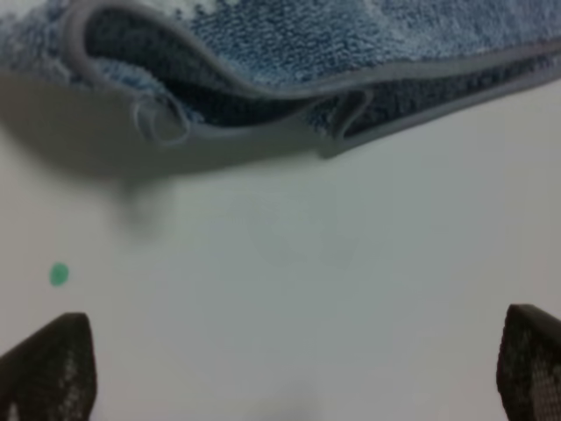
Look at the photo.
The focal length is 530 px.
Depth reading at the surface at (252, 141), in cm? Leave out the unit.
21
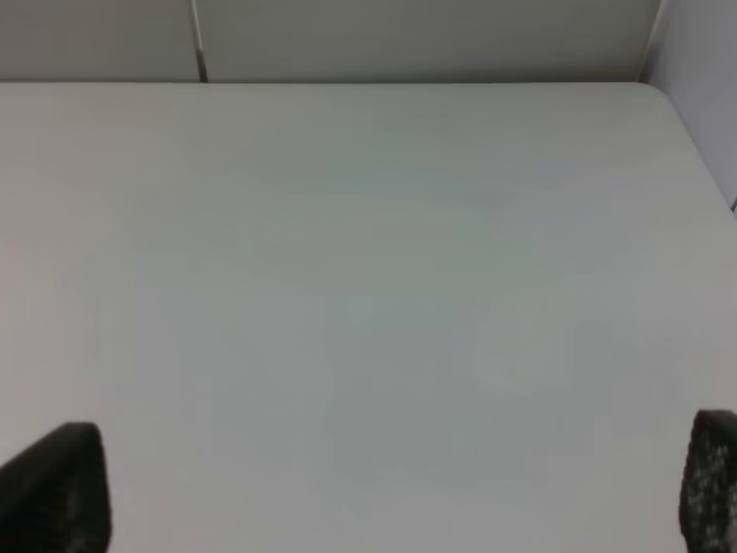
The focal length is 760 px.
Depth reading at the surface at (184, 233), in cm? Leave out the unit.
52
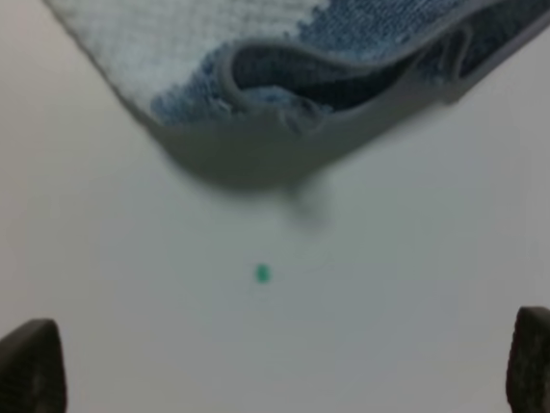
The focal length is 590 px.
Depth reading at the surface at (313, 361), in cm? Leave out the unit.
26
